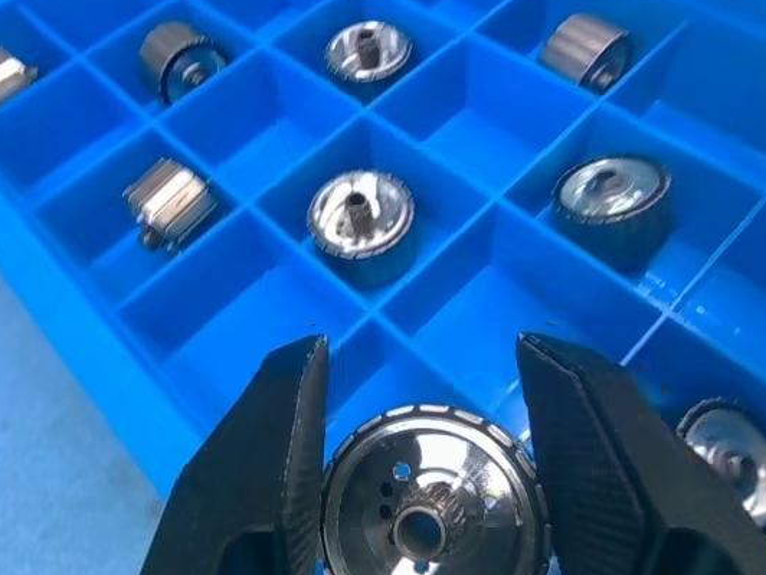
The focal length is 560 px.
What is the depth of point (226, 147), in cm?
22.4
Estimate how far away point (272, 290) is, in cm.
19.4
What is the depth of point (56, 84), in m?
0.22
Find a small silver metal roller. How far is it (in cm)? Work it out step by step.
Pixel: (359, 215)
Endpoints: (360, 170), (360, 286)
Apparent size = 286 - 170 = 116 px
Physical size ≈ 3.9 cm
Distance = focal length * physical size / apparent size = 560 * 3.9 / 116 = 18.8 cm
